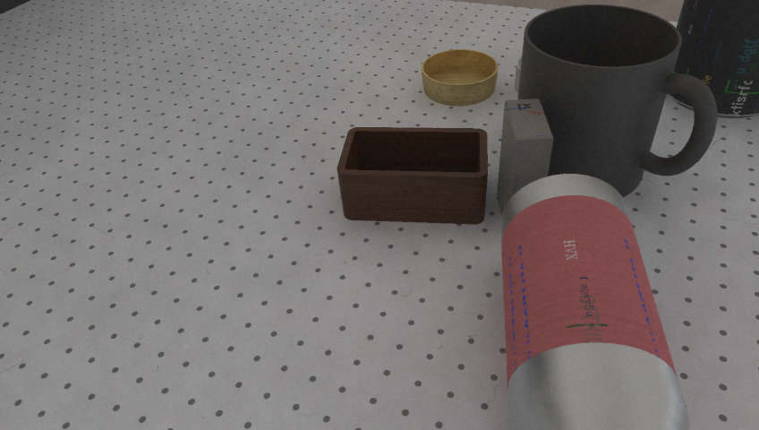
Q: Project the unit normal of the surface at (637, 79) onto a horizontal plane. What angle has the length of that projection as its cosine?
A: Approximately 0 degrees.
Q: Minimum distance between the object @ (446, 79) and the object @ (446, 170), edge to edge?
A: Approximately 7.8 cm.
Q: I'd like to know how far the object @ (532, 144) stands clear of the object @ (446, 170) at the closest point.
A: Approximately 0.7 cm.
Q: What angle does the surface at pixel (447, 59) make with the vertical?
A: Approximately 3 degrees.
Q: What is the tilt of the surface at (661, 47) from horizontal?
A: Approximately 90 degrees.
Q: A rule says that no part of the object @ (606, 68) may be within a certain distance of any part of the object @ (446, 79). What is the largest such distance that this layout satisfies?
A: Approximately 5.2 cm.
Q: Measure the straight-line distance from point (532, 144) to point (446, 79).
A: Approximately 18.0 cm.
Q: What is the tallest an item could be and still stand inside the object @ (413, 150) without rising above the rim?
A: Approximately 2.9 cm.
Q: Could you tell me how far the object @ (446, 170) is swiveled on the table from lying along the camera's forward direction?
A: Approximately 79 degrees.
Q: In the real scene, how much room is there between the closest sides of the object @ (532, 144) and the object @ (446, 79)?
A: Approximately 10.0 cm.
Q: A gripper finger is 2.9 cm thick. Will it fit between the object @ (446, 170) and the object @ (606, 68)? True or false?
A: False.
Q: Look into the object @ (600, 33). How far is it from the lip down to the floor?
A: Approximately 7.5 cm.
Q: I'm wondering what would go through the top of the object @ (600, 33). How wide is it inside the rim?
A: Approximately 7.4 cm.
